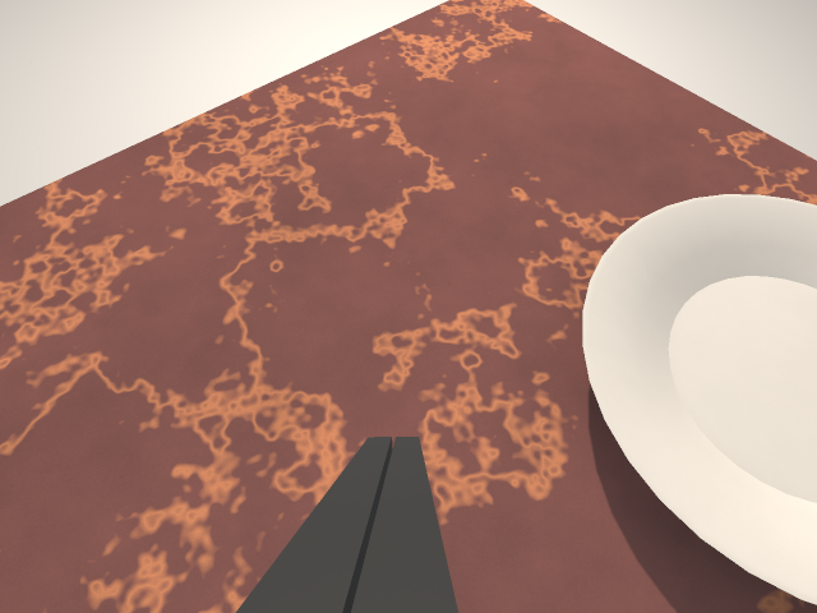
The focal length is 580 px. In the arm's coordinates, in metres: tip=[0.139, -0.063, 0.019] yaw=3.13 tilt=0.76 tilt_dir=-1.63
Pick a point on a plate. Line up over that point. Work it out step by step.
Plate: at (799, 397)
Spot straight below the gripper: (402, 560)
Offset right in the image ≈ 0.176 m
Offset up in the image ≈ 0.066 m
Image right, in the arm's axes = (cos(yaw), sin(yaw)) = (cos(3.13), sin(3.13)) = (-1.000, 0.012)
Image up, in the arm's axes = (-sin(yaw), cos(yaw)) = (-0.012, -1.000)
Move = offset right × image right + offset up × image up = 0.176 × (-1.000, 0.012) + 0.066 × (-0.012, -1.000) = (-0.177, -0.064) m
New position = tip + move = (0.139, -0.063) + (-0.177, -0.064) = (-0.038, -0.127) m
Distance to move = √((-0.177)² + (-0.064)²) = 0.188 m
Lined up before moving (within 0.02 m)? 0.188 ≥ 0.02, so no
